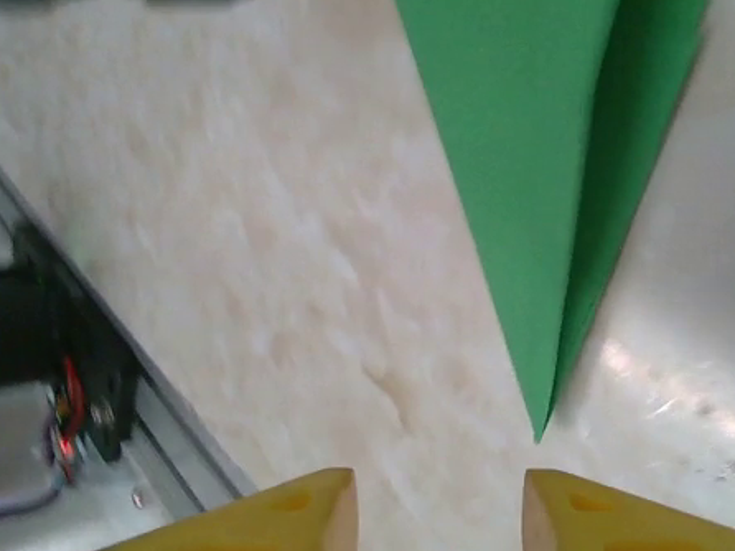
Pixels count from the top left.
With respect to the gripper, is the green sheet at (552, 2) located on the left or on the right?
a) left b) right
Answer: b
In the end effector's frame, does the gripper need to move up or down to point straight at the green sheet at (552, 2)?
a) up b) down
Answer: a
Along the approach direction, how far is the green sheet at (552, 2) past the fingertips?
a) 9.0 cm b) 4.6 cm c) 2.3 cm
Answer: a
